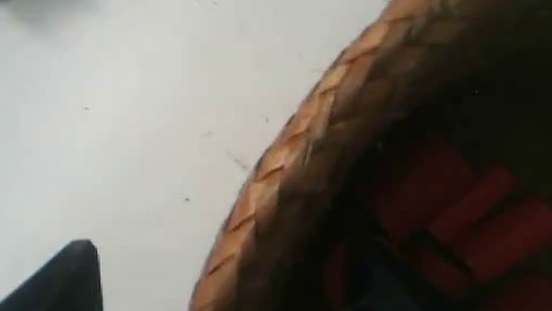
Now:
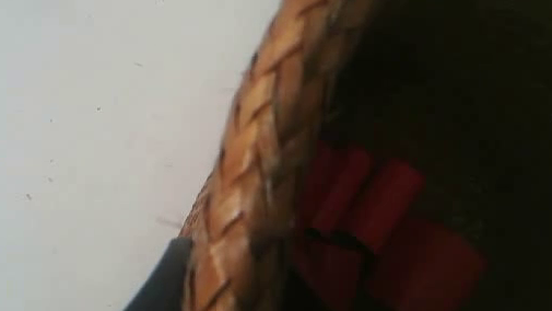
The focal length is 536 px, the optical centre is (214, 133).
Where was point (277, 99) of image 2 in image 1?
moved
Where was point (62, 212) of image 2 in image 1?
hidden
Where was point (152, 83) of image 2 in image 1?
hidden
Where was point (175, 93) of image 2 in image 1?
hidden
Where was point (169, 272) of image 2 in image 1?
on the gripper
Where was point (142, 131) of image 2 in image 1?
hidden
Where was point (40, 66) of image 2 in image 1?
[301, 5]
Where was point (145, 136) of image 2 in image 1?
hidden
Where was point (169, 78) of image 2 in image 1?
hidden
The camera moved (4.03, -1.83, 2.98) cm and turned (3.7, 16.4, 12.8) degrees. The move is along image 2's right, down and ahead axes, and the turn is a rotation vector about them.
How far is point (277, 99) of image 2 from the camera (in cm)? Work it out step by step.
Same point in image 1: it moved, so can't triangulate
Estimated depth: about 6.8 cm
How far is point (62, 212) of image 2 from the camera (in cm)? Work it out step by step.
Same point in image 1: hidden, so can't triangulate
Estimated depth: about 30.5 cm
